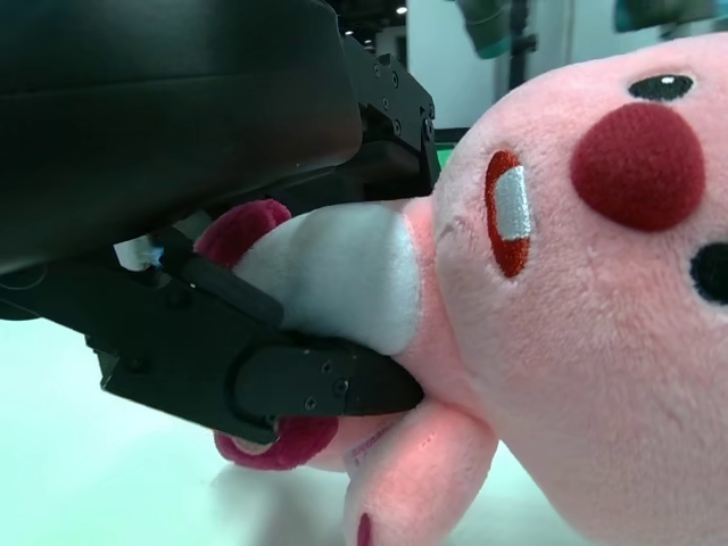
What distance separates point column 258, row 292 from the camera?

I'd say 9.2 centimetres.

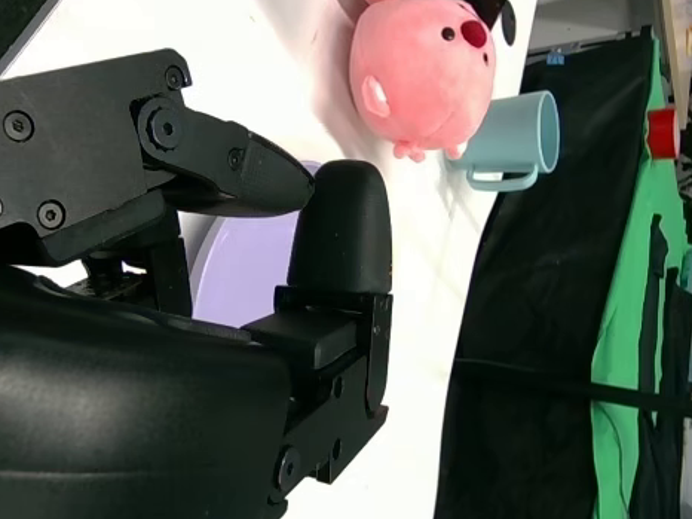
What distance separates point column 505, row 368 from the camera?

I'd say 105.8 centimetres.

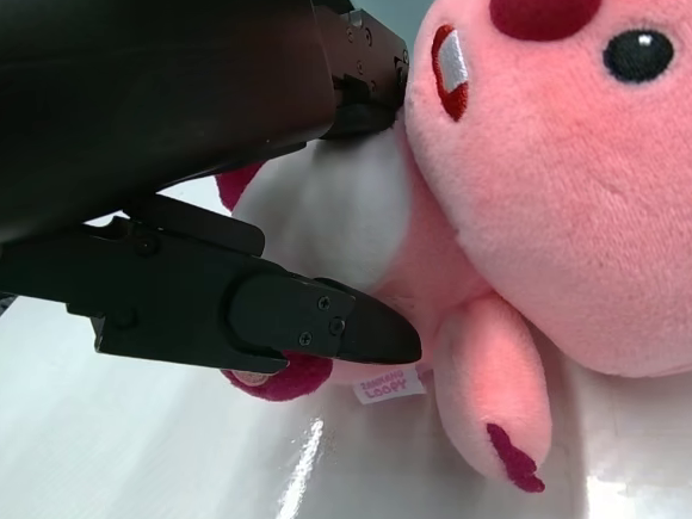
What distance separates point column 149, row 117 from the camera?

I'd say 6.4 centimetres.

